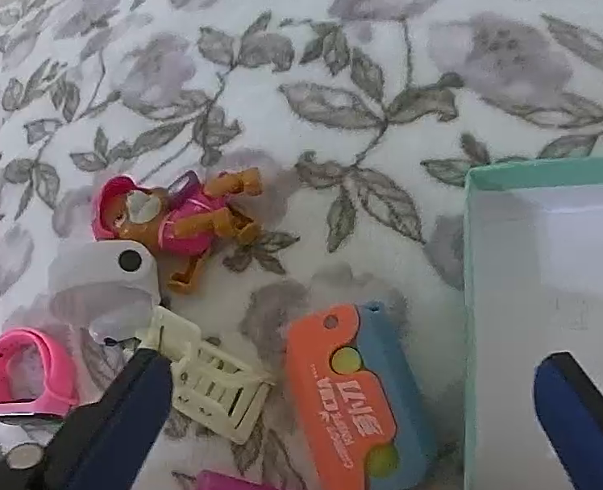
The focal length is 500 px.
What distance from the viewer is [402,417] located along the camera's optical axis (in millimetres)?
153

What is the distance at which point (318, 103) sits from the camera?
24.3cm

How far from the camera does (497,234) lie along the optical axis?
0.602ft

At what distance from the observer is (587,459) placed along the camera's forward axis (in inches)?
2.98

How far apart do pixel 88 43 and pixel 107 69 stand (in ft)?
0.189

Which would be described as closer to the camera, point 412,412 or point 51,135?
point 412,412

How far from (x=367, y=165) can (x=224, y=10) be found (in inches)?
6.69

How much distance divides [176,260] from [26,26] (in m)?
0.370

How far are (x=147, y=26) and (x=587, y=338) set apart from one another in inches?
13.33

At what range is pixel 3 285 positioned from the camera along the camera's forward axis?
10.24 inches

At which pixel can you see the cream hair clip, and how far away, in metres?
(216,377), 0.176 metres

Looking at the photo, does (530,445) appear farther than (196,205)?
No

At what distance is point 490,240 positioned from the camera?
183 mm

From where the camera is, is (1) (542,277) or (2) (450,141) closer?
(1) (542,277)

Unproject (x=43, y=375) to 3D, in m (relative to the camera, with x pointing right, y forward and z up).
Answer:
(-0.133, 0.225, -0.068)

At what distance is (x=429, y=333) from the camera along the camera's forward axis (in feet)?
0.591

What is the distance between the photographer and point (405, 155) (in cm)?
21.5

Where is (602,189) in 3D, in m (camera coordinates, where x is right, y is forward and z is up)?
(0.117, 0.167, 0.020)
